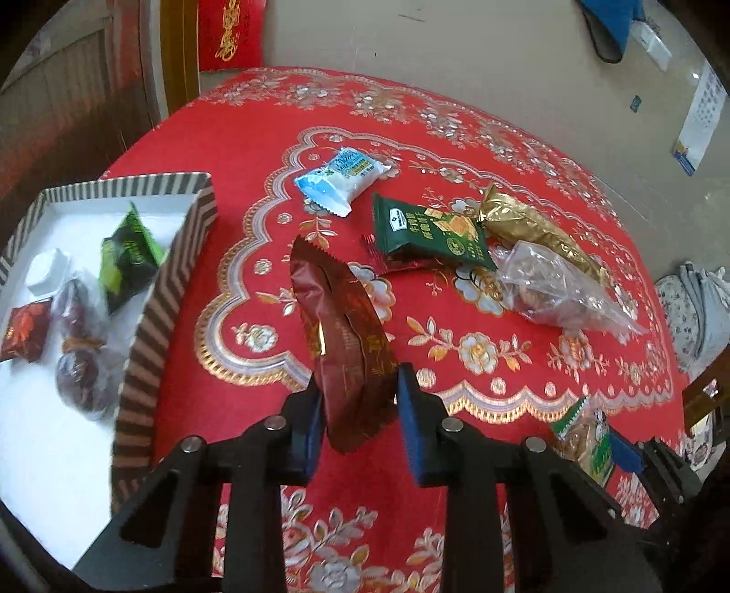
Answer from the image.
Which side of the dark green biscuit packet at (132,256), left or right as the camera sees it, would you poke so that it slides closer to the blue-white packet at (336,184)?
left
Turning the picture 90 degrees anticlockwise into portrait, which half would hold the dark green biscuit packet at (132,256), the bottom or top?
bottom
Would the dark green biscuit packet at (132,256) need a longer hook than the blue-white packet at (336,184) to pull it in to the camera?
no
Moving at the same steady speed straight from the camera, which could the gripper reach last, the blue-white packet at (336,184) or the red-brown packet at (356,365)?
the blue-white packet
